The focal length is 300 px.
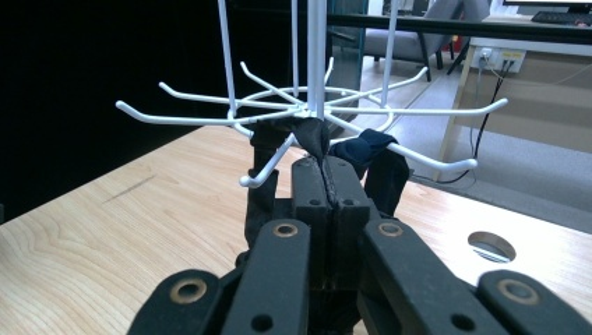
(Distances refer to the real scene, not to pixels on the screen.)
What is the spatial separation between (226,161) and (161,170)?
4.25 inches

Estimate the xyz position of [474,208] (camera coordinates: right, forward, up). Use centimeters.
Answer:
(24.5, 41.4, -5.7)

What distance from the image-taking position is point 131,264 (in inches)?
13.40

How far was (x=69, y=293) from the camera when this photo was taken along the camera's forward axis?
12.20 inches

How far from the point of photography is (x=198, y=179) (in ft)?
1.57

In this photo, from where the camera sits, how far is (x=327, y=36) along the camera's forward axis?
4.521 feet

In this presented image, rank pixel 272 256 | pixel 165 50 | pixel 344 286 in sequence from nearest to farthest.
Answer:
pixel 272 256 → pixel 344 286 → pixel 165 50

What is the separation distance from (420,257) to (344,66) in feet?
5.70

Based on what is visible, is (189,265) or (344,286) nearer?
(344,286)

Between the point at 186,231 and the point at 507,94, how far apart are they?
1.33m

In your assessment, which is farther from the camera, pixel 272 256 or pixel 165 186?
pixel 165 186

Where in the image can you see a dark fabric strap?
[317,140]

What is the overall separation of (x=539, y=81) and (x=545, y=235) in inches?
41.12

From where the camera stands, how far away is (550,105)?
114.5 centimetres

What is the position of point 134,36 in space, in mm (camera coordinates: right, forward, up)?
(-535, 1005, 434)

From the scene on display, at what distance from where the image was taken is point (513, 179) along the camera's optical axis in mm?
1549

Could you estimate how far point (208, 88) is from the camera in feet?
4.42

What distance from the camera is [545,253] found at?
347 mm
